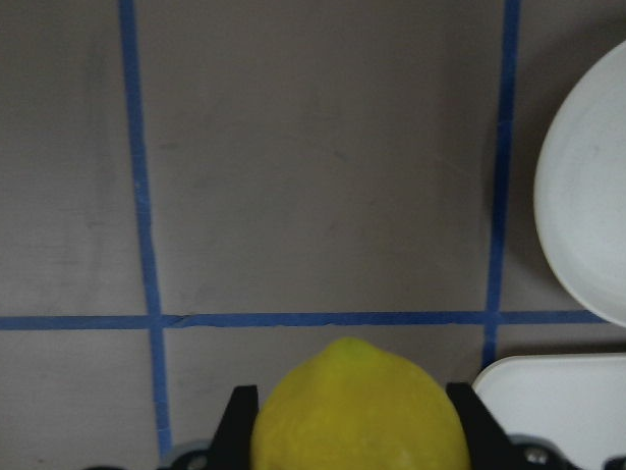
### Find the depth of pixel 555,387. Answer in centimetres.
36.2 centimetres

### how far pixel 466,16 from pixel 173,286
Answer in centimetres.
26.5 centimetres

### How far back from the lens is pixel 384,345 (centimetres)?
34.9 centimetres

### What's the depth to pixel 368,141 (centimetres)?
31.7 centimetres

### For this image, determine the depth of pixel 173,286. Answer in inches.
13.1 inches

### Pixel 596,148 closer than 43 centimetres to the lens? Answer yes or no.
yes

